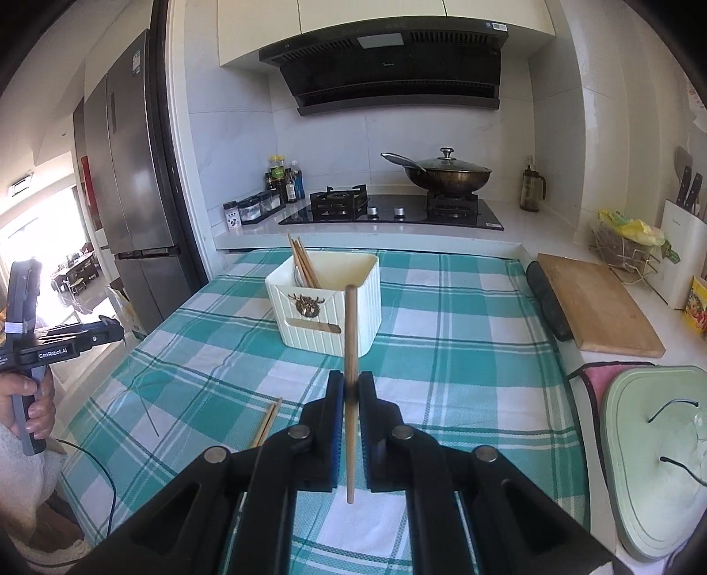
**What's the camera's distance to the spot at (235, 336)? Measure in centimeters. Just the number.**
49.6

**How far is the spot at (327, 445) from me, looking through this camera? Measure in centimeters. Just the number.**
6.9

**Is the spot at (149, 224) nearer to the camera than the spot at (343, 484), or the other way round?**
spot at (343, 484)

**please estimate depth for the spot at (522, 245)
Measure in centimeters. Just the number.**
59.3

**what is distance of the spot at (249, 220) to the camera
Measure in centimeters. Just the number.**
97.1

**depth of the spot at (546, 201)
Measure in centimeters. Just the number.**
80.3

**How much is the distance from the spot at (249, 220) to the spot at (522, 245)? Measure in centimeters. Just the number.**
93.4

